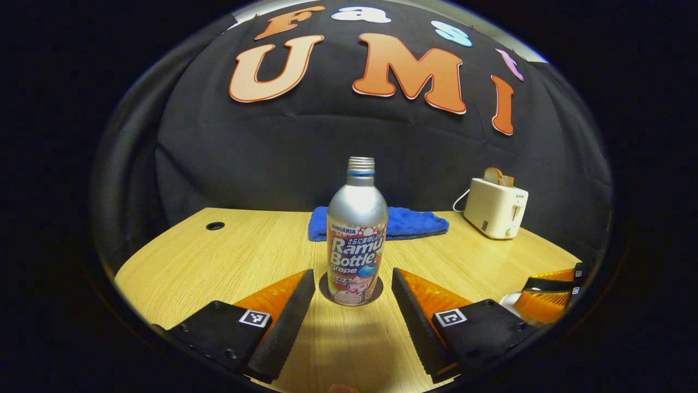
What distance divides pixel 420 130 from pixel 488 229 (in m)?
0.371

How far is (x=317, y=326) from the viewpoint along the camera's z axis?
148 mm

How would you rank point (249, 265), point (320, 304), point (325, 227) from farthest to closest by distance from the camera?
point (325, 227) → point (249, 265) → point (320, 304)

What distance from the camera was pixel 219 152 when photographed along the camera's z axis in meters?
0.405

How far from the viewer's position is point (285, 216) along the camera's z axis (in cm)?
47.5

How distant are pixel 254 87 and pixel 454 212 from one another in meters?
0.822

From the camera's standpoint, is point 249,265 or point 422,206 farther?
point 422,206

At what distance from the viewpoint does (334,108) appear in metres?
0.403

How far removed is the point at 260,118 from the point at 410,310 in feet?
1.758

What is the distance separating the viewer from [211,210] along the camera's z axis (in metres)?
0.454

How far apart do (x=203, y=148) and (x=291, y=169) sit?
1.058ft

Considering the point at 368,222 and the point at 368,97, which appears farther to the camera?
the point at 368,97

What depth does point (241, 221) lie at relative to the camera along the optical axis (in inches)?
16.38

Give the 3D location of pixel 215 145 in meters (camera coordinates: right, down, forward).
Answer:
(-0.407, -0.189, 0.393)

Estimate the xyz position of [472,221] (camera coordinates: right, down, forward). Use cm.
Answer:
(39.8, 7.7, 45.3)

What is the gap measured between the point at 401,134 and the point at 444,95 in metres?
0.215

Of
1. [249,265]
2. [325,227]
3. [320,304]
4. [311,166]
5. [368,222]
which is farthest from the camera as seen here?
[311,166]

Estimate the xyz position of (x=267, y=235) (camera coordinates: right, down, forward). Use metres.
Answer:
(-0.186, 0.093, 0.364)

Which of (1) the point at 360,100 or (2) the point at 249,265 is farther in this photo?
(1) the point at 360,100

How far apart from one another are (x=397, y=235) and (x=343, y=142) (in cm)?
30.3

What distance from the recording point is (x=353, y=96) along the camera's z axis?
15.41 inches

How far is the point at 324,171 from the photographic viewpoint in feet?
1.563

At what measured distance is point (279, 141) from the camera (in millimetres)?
425
